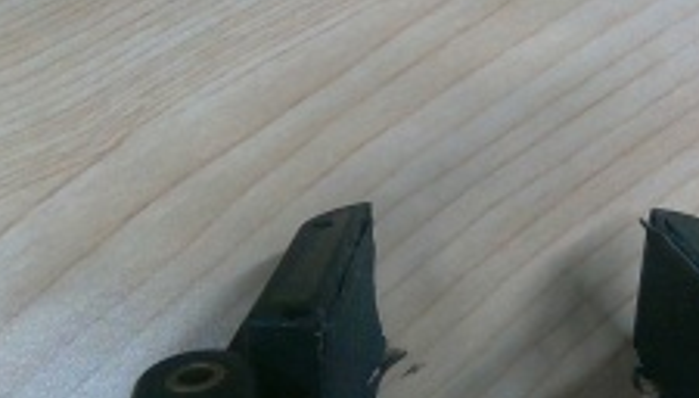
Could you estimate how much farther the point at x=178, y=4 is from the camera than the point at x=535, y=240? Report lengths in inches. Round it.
1 inch
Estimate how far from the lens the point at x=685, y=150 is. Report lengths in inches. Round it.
5 inches
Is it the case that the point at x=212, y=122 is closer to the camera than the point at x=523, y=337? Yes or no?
No
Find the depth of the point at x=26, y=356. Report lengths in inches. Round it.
4 inches
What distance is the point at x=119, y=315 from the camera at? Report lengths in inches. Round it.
4 inches
